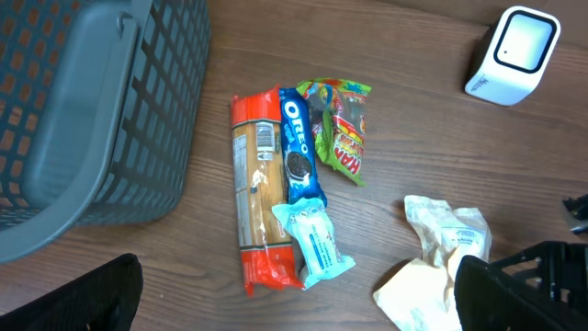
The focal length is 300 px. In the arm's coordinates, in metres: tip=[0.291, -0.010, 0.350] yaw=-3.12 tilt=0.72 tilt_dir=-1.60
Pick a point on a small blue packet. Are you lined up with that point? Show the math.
Small blue packet: pixel (297, 142)
Spot straight below the gripper: (283, 253)
Error right in the picture ≈ 0.017 m
Error up in the picture ≈ 0.161 m
Picture right, in the arm's axes = (cos(yaw), sin(yaw)) = (cos(-3.12), sin(-3.12)) = (-1.000, -0.022)
Picture up, in the arm's axes = (-sin(yaw), cos(yaw)) = (0.022, -1.000)
Move = error right * picture right + error up * picture up = 0.017 * (-1.000, -0.022) + 0.161 * (0.022, -1.000) = (-0.013, -0.161) m
Goal = tip + move = (0.291, -0.010) + (-0.013, -0.161) = (0.278, -0.171) m
Distance to move = sqrt((-0.013)^2 + (-0.161)^2) = 0.162 m
Lined up (within 0.02 m)? 0.162 >= 0.02, so no
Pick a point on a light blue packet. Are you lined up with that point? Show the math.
Light blue packet: pixel (303, 217)
Spot straight below the gripper: (283, 253)
Error right in the picture ≈ 0.026 m
Error up in the picture ≈ 0.047 m
Picture right, in the arm's axes = (cos(yaw), sin(yaw)) = (cos(-3.12), sin(-3.12)) = (-1.000, -0.022)
Picture up, in the arm's axes = (-sin(yaw), cos(yaw)) = (0.022, -1.000)
Move = error right * picture right + error up * picture up = 0.026 * (-1.000, -0.022) + 0.047 * (0.022, -1.000) = (-0.025, -0.048) m
Goal = tip + move = (0.291, -0.010) + (-0.025, -0.048) = (0.266, -0.058) m
Distance to move = sqrt((-0.025)^2 + (-0.048)^2) = 0.054 m
Lined up (within 0.02 m)? 0.054 >= 0.02, so no
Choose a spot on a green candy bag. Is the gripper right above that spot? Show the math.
Green candy bag: pixel (335, 97)
Spot straight below the gripper: (283, 253)
Error right in the picture ≈ 0.071 m
Error up in the picture ≈ 0.219 m
Picture right, in the arm's axes = (cos(yaw), sin(yaw)) = (cos(-3.12), sin(-3.12)) = (-1.000, -0.022)
Picture up, in the arm's axes = (-sin(yaw), cos(yaw)) = (0.022, -1.000)
Move = error right * picture right + error up * picture up = 0.071 * (-1.000, -0.022) + 0.219 * (0.022, -1.000) = (-0.066, -0.221) m
Goal = tip + move = (0.291, -0.010) + (-0.066, -0.221) = (0.225, -0.231) m
Distance to move = sqrt((-0.066)^2 + (-0.221)^2) = 0.231 m
Lined up (within 0.02 m)? 0.231 >= 0.02, so no
